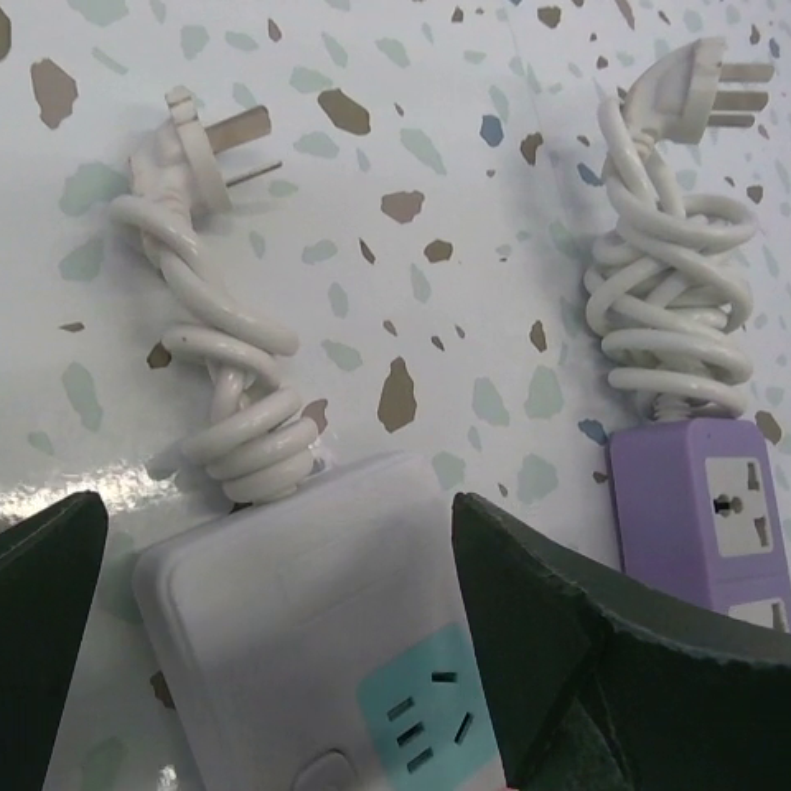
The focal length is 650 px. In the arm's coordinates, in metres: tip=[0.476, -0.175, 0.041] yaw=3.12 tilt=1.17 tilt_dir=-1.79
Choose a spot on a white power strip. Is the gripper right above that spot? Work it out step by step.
White power strip: at (307, 617)
Spot straight below the gripper: (276, 506)
Error right in the picture ≈ 0.007 m
Error up in the picture ≈ -0.025 m
Picture right, in the arm's axes = (cos(yaw), sin(yaw)) = (cos(3.12), sin(3.12)) = (-1.000, 0.022)
Picture up, in the arm's axes = (-sin(yaw), cos(yaw)) = (-0.022, -1.000)
Move = error right × picture right + error up × picture up = 0.007 × (-1.000, 0.022) + (-0.025) × (-0.022, -1.000) = (-0.006, 0.025) m
Goal = tip + move = (0.476, -0.175) + (-0.006, 0.025) = (0.470, -0.150) m
Distance to move = √((-0.006)² + 0.025²) = 0.026 m
Lined up (within 0.02 m)? 0.026 ≥ 0.02, so no
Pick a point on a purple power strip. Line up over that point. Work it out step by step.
Purple power strip: at (699, 523)
Spot straight below the gripper: (276, 506)
Error right in the picture ≈ 0.152 m
Error up in the picture ≈ 0.002 m
Picture right, in the arm's axes = (cos(yaw), sin(yaw)) = (cos(3.12), sin(3.12)) = (-1.000, 0.022)
Picture up, in the arm's axes = (-sin(yaw), cos(yaw)) = (-0.022, -1.000)
Move = error right × picture right + error up × picture up = 0.152 × (-1.000, 0.022) + 0.002 × (-0.022, -1.000) = (-0.152, 0.001) m
Goal = tip + move = (0.476, -0.175) + (-0.152, 0.001) = (0.324, -0.174) m
Distance to move = √((-0.152)² + 0.001²) = 0.152 m
Lined up before the move (within 0.02 m)? 0.152 ≥ 0.02, so no
